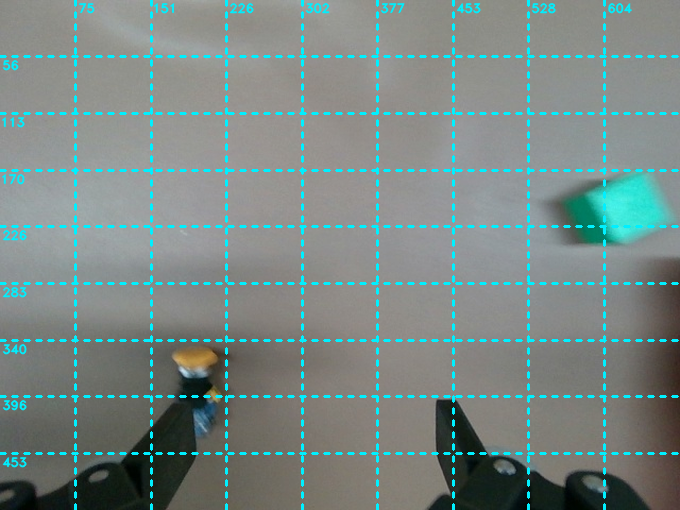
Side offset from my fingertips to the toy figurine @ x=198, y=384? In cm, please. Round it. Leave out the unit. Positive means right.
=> -13
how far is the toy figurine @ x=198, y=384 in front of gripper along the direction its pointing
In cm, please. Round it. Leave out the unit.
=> 23
